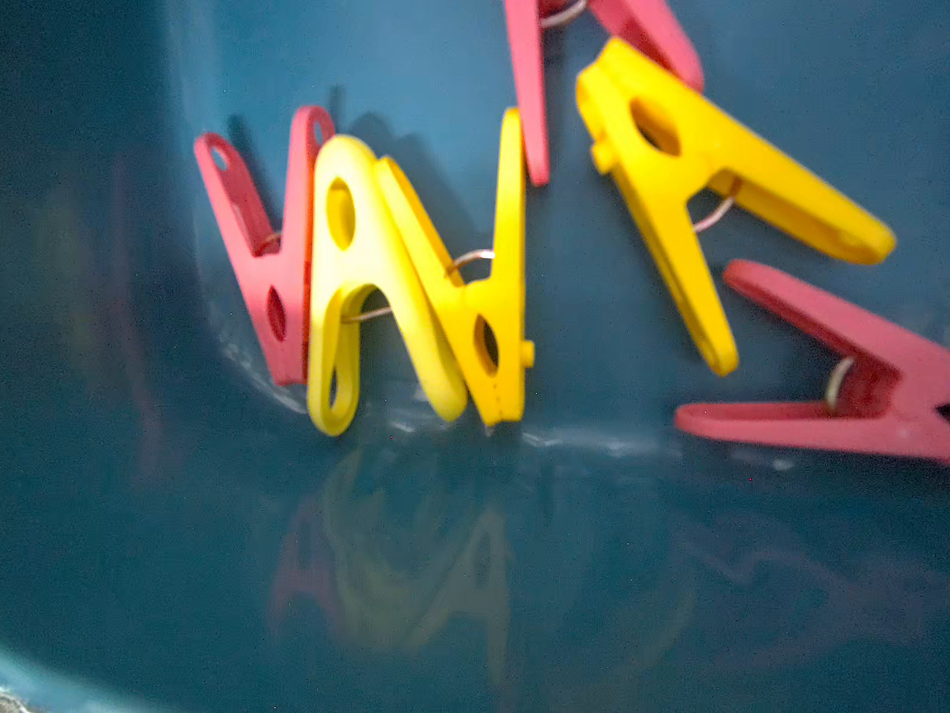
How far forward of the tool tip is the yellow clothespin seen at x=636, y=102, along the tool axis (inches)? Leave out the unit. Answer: 0.6
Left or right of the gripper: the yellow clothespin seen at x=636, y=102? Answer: right
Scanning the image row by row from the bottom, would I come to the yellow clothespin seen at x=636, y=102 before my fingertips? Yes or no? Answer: No.
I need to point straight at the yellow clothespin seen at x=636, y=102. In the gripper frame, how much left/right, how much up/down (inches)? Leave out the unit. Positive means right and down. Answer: (1.1, -3.7)
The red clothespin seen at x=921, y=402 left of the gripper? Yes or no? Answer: No.
